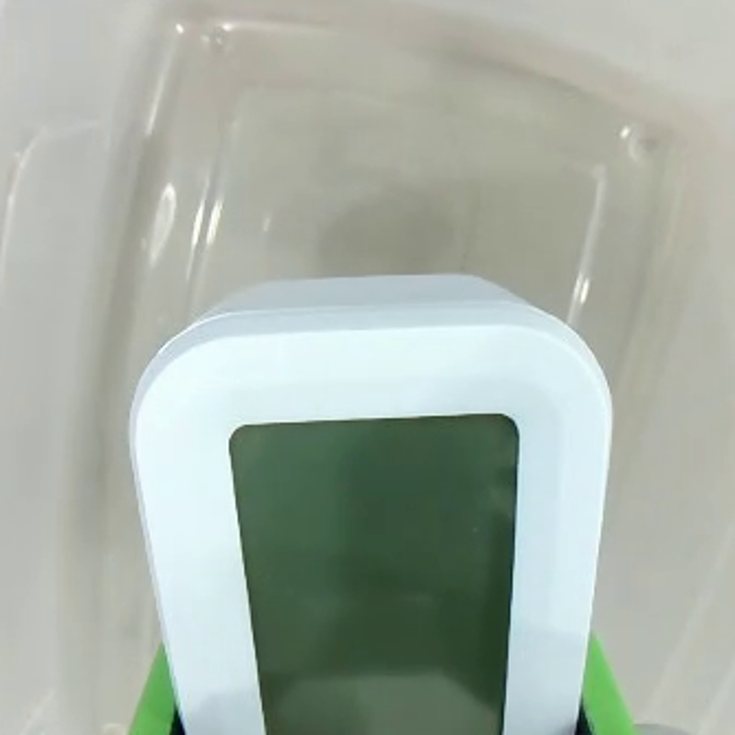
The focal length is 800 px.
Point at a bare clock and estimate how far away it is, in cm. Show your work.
Position in the image: (370, 626)
Edges: (158, 607), (589, 604)
Apparent size = sqrt((589 - 158)^2 + (607 - 604)^2) = 431 px
Real size ≈ 6.0 cm
Depth = focal length * real size / apparent size = 800 * 6.0 / 431 = 11.1 cm
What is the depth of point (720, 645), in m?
0.205
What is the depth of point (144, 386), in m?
0.098
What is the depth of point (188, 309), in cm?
24.4
